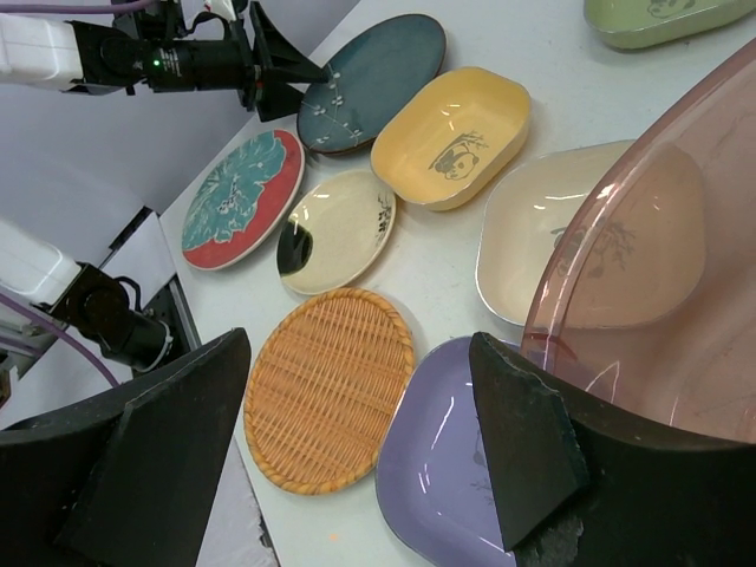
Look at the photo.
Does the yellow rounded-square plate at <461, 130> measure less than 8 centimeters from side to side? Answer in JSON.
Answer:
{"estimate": false}
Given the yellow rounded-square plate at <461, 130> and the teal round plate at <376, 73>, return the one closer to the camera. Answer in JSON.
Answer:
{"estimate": "yellow rounded-square plate"}
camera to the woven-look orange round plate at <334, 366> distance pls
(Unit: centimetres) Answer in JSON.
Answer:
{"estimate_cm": 41.0}
